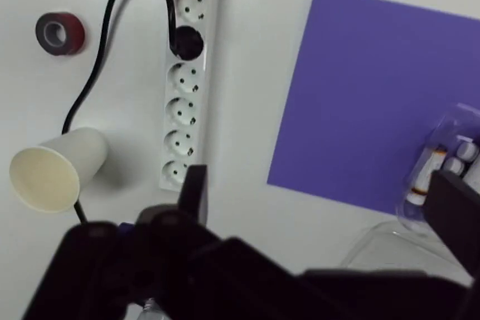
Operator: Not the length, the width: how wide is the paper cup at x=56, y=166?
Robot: About 80 millimetres across.
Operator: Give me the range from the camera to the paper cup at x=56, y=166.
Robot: The camera is 485 millimetres from the paper cup at x=56, y=166.
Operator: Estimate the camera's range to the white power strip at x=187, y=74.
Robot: The white power strip at x=187, y=74 sits about 492 millimetres away.
